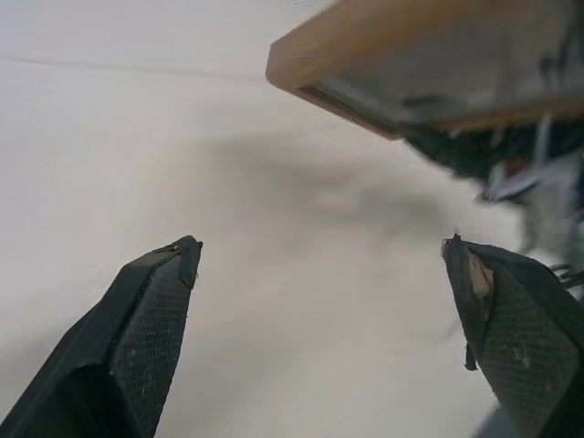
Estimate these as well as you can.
Less than 2.8 cm from the camera: is that where point (78, 327) is?
1. Yes 2. No
2
Between point (182, 323) and point (544, 339), which is at greater depth?
1. point (544, 339) 2. point (182, 323)
2
So is point (502, 382) further from the camera than 10 cm, would you say?
1. No 2. Yes
1
i need the depth for point (529, 306)
1. 6.6 cm 2. 13.8 cm
1
Depth-wise, which is further back, point (325, 99) or point (140, 407)?
1. point (140, 407) 2. point (325, 99)
2
how far is it point (78, 327) to point (325, 99)
1. 18.4 cm 2. 28.8 cm 3. 45.2 cm
1
Distance from point (502, 382) to point (544, 339)?
1. 8.0 cm 2. 3.8 cm 3. 1.8 cm
3
In the actual world, point (140, 407) is how far from point (529, 306)?
1. 14.5 cm 2. 7.4 cm
2
